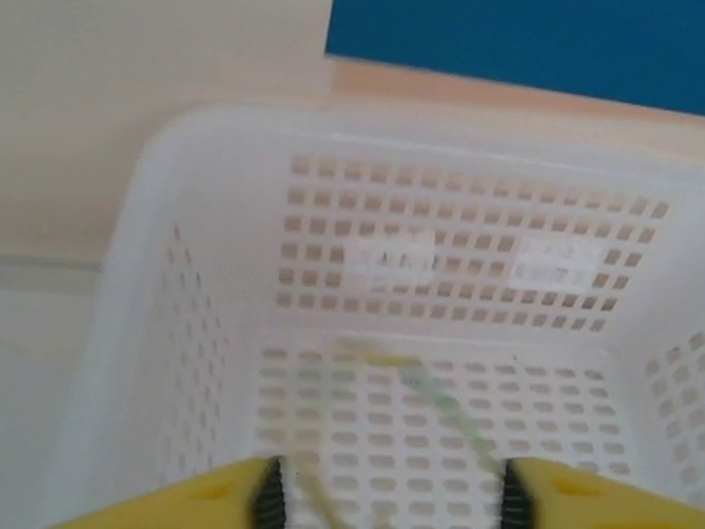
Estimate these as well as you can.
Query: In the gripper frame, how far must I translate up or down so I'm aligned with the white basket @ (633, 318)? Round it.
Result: Down by 8 centimeters.
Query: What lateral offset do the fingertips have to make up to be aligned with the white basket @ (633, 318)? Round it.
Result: Right by 12 centimeters.
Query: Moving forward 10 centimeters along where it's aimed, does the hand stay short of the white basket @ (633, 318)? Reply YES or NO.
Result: YES.
